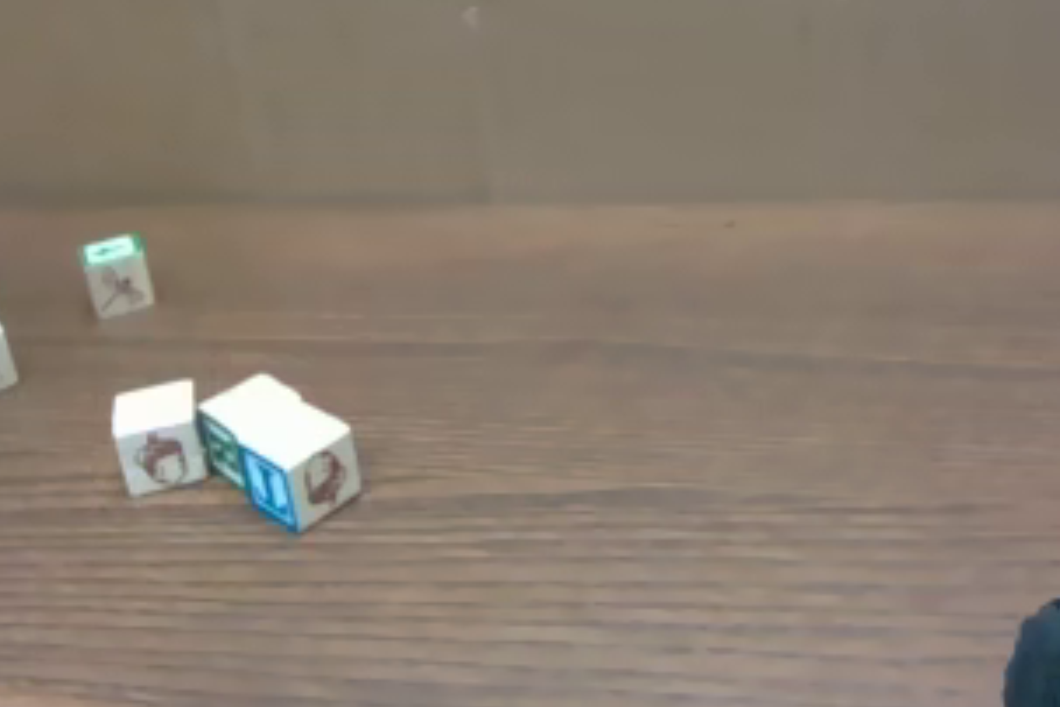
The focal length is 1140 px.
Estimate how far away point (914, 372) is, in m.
0.453
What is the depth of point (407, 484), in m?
0.426
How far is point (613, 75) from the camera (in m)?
0.610
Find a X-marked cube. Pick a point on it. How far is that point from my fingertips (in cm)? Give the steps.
Where the fingertips would meet: pixel (470, 658), depth ≈ 9.5 cm
X-marked cube: pixel (152, 414), depth ≈ 43.3 cm
Forward = object depth - fingertip depth = 43.3 - 9.5 = 33.8 cm
Right of the fingertips ≈ -12.2 cm
Down from the fingertips ≈ 3.2 cm
Distance = sqrt(forward^2 + right^2 + down^2) = sqrt(33.8^2 + (-12.2)^2 + 3.2^2) = 36.1 cm
